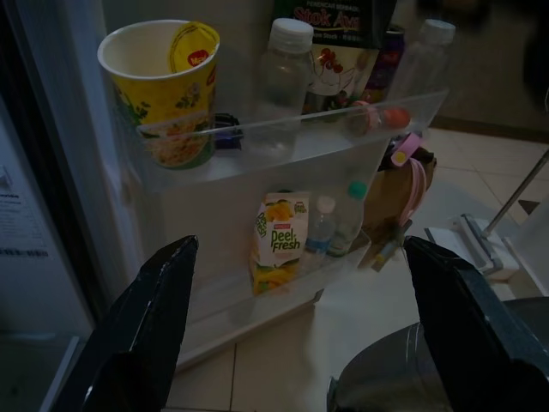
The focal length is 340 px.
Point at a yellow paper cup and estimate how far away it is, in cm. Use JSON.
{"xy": [168, 105], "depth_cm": 26.9}
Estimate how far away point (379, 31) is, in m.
0.39
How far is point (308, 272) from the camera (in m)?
0.61
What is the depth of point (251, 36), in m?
0.35
